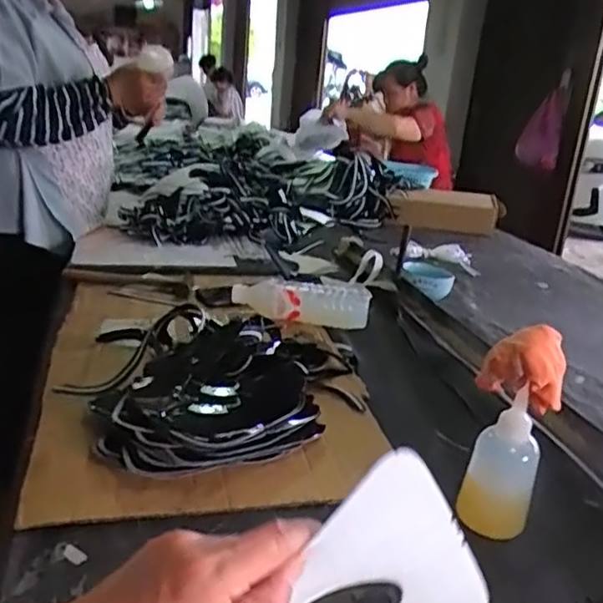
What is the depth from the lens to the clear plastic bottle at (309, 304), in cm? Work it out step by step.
Edge pixels: (230, 293), (369, 309)
Actual span across the view ≈ 23.2 cm
Span in the image = √((369 - 230)² + (309 - 293)²) = 140 px
Focal length ≈ 640 px
Depth = focal length · actual span / span in the image = 640 · 23.2 / 140 = 106.1 cm
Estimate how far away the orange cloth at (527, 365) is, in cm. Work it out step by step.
Edge pixels: (539, 323), (539, 416)
Actual span across the view ≈ 8.3 cm
Span in the image = 416 - 323 = 93 px
Depth = focal length · actual span / span in the image = 640 · 8.3 / 93 = 57.1 cm
